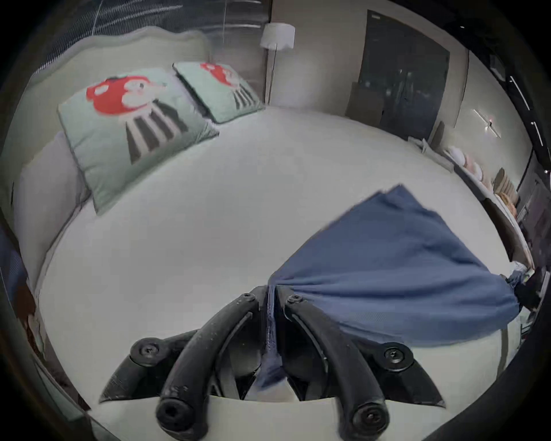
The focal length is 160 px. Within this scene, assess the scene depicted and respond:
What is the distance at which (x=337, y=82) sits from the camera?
168.5 centimetres

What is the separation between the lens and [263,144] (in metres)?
0.41

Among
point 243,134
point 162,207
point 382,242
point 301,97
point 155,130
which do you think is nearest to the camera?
point 382,242

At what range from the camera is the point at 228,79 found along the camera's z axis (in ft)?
1.86

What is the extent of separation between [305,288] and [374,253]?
106 millimetres

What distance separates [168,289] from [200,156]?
1.037ft

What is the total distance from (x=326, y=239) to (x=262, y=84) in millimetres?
2536

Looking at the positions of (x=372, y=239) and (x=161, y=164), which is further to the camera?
(x=161, y=164)

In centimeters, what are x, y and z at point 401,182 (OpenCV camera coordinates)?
(33.0, -9.9, 34.3)

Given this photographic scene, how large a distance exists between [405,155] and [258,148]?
0.67 m

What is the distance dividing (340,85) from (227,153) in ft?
8.06

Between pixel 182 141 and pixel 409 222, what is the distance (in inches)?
21.10

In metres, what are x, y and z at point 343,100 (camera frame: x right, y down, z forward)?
(0.999, -1.765, 1.847)

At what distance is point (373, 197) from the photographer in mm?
272

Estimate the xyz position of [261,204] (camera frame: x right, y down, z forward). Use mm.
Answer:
(-22, -23, 245)

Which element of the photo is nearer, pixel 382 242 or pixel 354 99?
pixel 382 242

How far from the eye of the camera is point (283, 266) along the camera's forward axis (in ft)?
0.57

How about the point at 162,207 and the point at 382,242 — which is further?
the point at 162,207

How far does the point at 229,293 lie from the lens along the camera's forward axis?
151 mm

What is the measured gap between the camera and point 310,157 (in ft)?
1.23

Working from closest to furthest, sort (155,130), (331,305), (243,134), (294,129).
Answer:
(331,305), (155,130), (243,134), (294,129)

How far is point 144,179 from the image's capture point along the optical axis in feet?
0.92

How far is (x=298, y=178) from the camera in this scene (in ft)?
1.00
